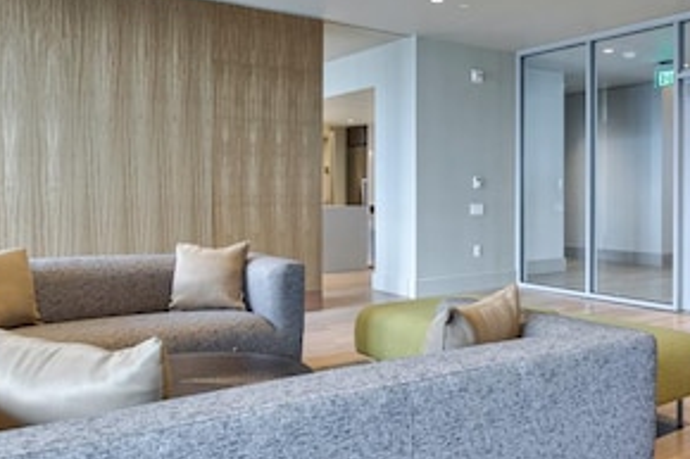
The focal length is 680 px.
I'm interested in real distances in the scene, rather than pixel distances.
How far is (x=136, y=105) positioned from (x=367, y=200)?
23.2 feet

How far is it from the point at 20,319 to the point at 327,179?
402 inches

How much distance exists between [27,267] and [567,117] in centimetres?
543

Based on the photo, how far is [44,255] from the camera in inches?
224

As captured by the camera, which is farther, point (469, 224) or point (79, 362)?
point (469, 224)

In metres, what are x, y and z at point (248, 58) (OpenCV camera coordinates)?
(-0.80, -1.54, 6.30)

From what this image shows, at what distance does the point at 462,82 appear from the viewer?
7414mm

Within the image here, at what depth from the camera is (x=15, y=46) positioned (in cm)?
553

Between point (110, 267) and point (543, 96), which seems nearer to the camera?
point (110, 267)

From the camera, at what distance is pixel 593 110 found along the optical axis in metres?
6.80

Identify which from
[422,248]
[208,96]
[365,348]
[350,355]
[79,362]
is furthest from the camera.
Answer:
[422,248]

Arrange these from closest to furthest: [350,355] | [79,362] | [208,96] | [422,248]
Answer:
[79,362], [350,355], [208,96], [422,248]

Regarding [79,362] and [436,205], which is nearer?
[79,362]

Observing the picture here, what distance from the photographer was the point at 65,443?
1.23m

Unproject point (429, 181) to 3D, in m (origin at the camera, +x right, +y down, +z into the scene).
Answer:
(0.94, -0.52, 7.27)

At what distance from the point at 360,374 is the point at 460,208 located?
6.09 m

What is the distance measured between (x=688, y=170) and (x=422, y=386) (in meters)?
5.26

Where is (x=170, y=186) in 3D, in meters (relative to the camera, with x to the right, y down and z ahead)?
(-1.36, -0.37, 6.05)

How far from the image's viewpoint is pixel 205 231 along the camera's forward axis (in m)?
6.17

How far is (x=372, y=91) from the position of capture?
844cm

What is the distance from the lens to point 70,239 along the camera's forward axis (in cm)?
575

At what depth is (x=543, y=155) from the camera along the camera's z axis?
754 centimetres

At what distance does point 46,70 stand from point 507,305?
4641 millimetres
